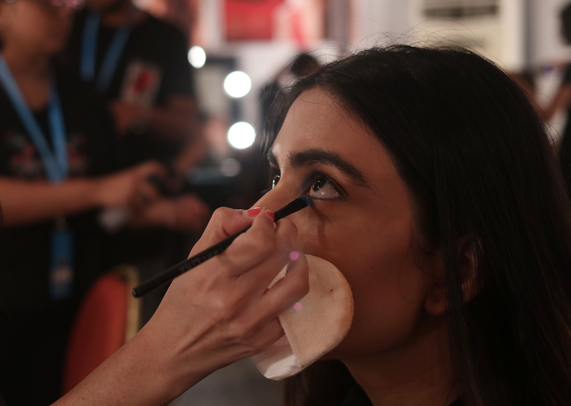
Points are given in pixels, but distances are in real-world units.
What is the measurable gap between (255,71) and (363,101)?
348 centimetres

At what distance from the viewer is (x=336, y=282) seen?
621mm

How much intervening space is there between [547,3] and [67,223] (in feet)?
11.0

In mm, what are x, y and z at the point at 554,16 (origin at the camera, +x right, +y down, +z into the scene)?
(1837, -1278, 3092)

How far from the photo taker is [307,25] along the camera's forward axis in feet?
13.3

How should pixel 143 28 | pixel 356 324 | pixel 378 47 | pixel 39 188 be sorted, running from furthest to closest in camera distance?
pixel 143 28 → pixel 39 188 → pixel 378 47 → pixel 356 324

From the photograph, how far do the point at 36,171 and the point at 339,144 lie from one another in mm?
986

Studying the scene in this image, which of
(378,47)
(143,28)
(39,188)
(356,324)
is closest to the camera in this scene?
(356,324)

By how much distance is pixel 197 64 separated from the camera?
11.9 feet

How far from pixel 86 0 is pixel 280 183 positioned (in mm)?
1478

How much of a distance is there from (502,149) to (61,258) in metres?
1.18

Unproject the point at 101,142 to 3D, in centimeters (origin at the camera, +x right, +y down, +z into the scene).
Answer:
(-59, -19, 144)

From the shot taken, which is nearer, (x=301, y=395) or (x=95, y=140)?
(x=301, y=395)

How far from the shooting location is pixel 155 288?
501 millimetres

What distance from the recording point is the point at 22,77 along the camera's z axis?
51.1 inches

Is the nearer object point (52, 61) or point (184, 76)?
point (52, 61)

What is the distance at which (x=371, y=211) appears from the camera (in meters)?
0.68

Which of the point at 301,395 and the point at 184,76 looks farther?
the point at 184,76

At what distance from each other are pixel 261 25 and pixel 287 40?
0.86 feet

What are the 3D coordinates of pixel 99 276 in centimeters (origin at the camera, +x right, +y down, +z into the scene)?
(-59, 23, 143)

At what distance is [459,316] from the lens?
66 cm

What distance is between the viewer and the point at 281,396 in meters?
1.14

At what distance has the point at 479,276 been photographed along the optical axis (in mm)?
690
